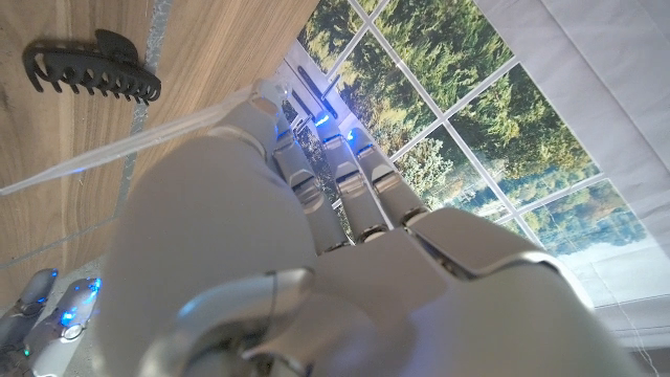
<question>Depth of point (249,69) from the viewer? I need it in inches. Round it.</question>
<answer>Close to 17 inches.</answer>
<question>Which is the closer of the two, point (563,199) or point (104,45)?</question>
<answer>Should be point (104,45).</answer>
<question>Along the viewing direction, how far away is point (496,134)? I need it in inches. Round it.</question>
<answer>15 inches from the camera.</answer>
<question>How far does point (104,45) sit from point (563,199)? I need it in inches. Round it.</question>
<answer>I get 24 inches.</answer>
